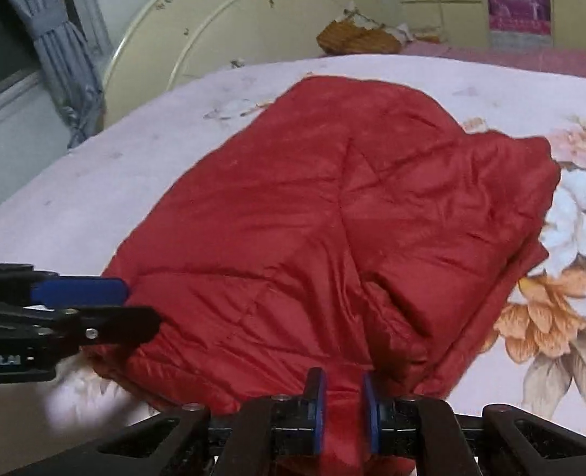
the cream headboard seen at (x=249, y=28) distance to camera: 144 centimeters
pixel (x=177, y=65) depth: 127 centimeters
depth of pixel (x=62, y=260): 37 centimeters
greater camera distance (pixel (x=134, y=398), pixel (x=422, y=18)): Pixel (x=422, y=18)
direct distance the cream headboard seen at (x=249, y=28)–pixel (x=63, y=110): 78 centimeters
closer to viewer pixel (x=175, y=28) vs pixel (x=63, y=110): Pixel (x=63, y=110)
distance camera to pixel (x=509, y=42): 196 centimeters
